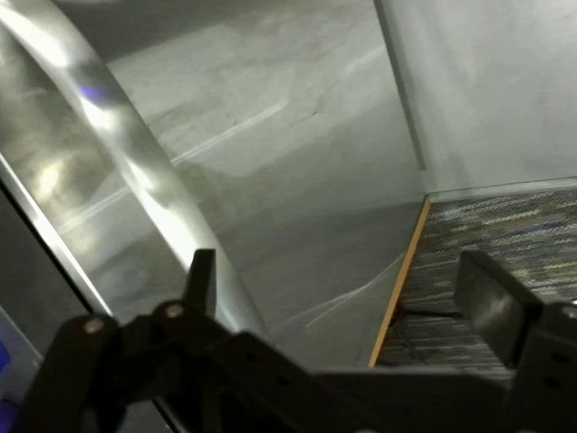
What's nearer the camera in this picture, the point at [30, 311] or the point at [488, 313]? The point at [488, 313].
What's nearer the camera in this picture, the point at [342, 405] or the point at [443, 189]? The point at [342, 405].
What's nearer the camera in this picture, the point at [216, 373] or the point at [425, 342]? The point at [216, 373].
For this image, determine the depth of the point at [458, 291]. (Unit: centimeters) 16.5cm.
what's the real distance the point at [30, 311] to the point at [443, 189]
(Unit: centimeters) 104.5cm.
